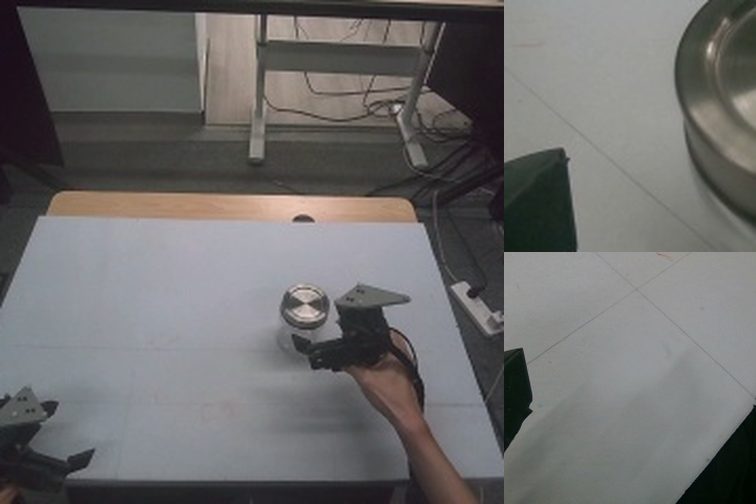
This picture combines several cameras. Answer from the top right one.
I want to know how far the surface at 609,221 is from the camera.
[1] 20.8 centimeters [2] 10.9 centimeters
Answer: 1
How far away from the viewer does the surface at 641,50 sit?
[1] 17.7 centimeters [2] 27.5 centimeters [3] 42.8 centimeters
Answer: 2
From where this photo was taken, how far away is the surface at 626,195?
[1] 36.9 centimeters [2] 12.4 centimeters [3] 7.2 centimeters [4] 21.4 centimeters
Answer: 4
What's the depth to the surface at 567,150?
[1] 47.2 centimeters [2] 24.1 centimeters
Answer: 2
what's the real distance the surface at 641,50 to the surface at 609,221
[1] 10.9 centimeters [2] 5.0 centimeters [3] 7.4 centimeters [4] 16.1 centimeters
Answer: 1
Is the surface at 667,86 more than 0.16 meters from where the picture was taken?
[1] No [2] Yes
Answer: 2
